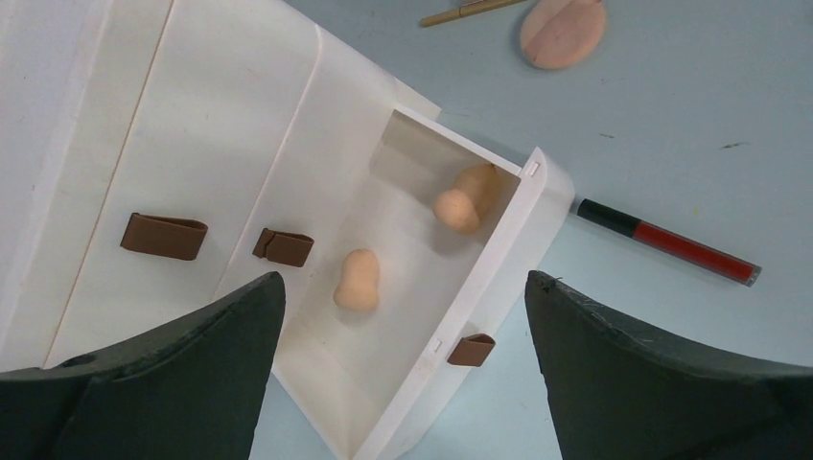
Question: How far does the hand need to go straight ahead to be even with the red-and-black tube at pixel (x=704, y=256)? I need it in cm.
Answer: About 6.1 centimeters, forward only.

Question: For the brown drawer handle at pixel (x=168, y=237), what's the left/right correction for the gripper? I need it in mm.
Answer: Probably 125 millimeters to the left.

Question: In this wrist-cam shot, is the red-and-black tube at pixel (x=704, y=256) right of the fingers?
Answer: Yes

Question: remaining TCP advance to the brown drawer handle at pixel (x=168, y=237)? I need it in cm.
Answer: Approx. 5.4 centimeters.

